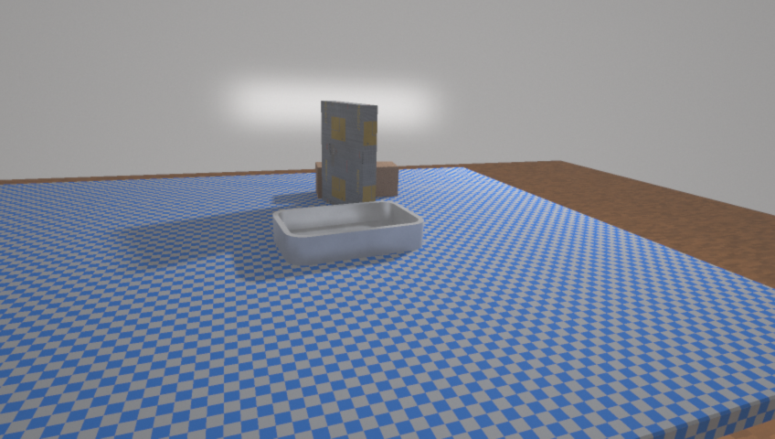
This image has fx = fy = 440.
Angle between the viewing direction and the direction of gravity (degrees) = 72°
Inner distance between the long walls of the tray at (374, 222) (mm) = 131 millimeters
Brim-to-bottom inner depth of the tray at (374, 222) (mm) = 36 millimeters
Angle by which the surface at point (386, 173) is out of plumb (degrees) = 0°
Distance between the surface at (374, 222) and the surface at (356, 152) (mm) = 143 millimeters
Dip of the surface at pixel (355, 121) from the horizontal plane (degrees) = 90°
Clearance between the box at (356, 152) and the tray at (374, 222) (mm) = 35 millimeters
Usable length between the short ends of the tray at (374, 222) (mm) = 215 millimeters
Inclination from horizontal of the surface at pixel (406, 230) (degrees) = 89°
